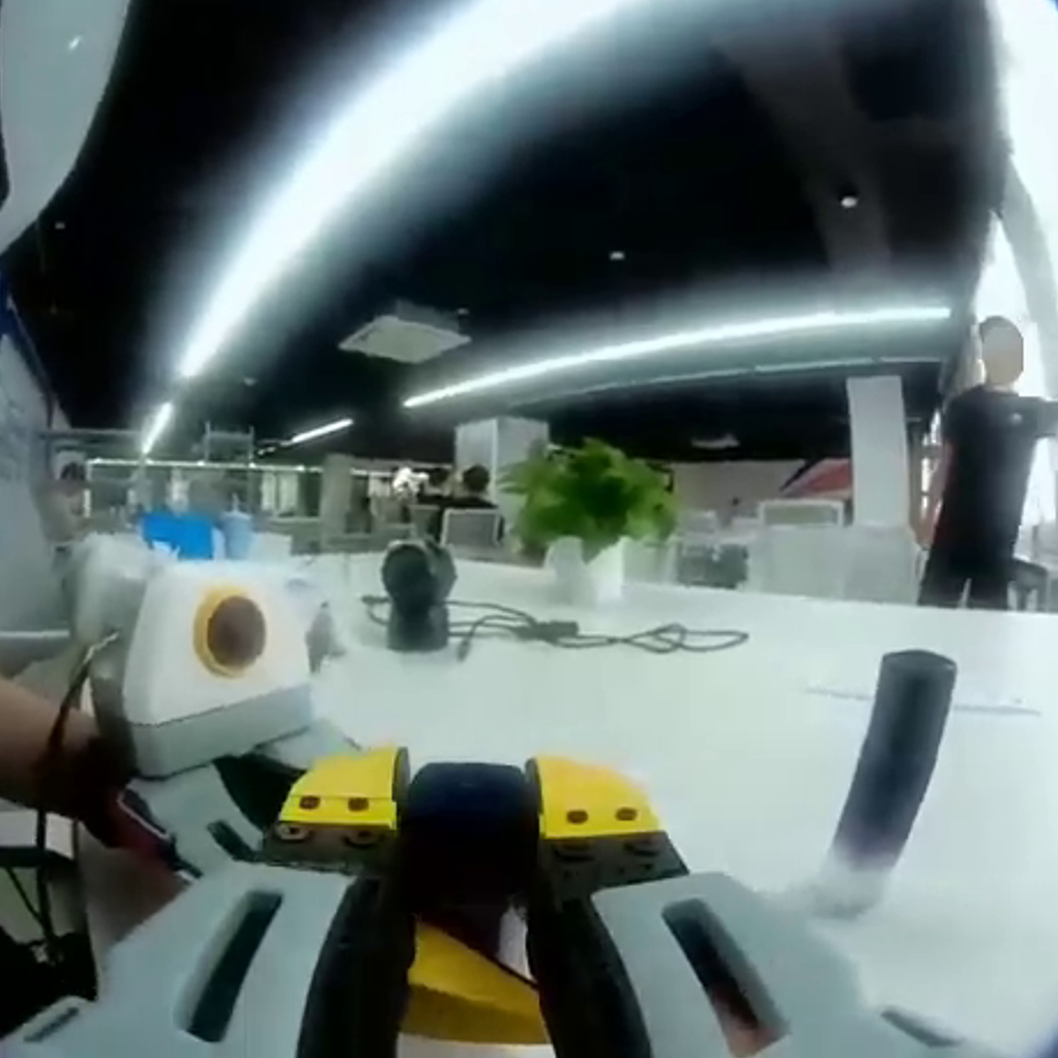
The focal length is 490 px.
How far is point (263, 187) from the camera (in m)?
1.87
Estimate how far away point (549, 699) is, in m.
0.44
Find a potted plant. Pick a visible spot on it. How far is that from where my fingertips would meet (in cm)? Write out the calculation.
Where the fingertips would meet: pixel (528, 719), depth ≈ 12.8 cm
Potted plant: pixel (591, 496), depth ≈ 85.2 cm
Ahead = object depth - fingertip depth = 85.2 - 12.8 = 72.4 cm
Right of the fingertips ≈ 17.1 cm
Down from the fingertips ≈ -9.9 cm
Straight-line distance = √(ahead² + right² + down²) = √(72.4² + 17.1² + (-9.9)²) = 75.0 cm
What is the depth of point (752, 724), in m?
0.34
